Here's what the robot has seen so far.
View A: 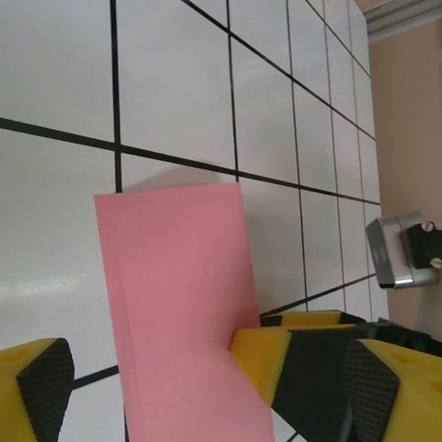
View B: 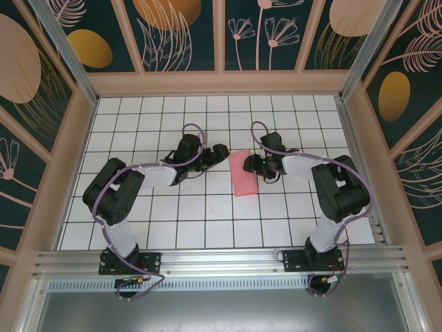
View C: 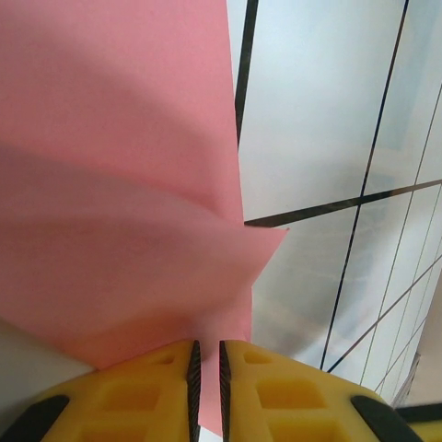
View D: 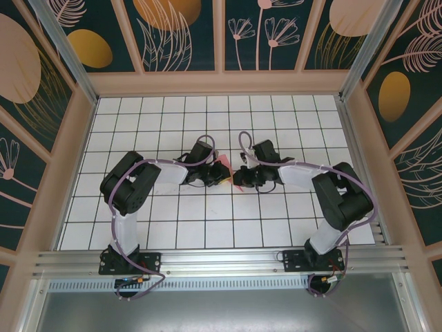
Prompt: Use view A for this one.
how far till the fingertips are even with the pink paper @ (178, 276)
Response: Estimated 86 millimetres.

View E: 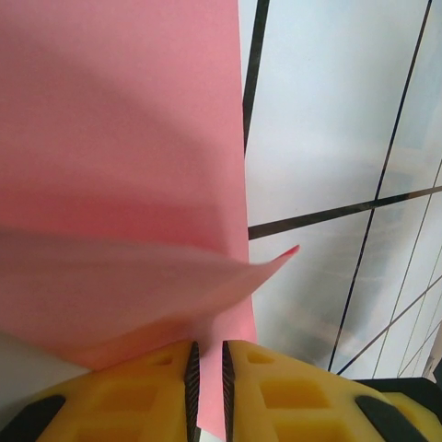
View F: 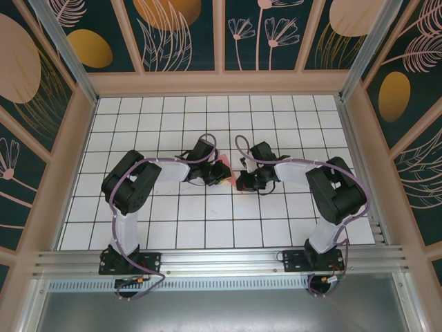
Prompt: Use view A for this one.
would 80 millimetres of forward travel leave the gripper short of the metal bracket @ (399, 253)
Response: yes

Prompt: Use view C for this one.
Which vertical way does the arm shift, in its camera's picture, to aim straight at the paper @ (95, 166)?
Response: Needs to go up.

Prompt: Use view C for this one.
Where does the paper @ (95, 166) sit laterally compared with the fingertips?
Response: About 20 millimetres to the left, I think.

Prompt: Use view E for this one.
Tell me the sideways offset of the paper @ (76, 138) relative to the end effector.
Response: Looks like 21 millimetres to the left.

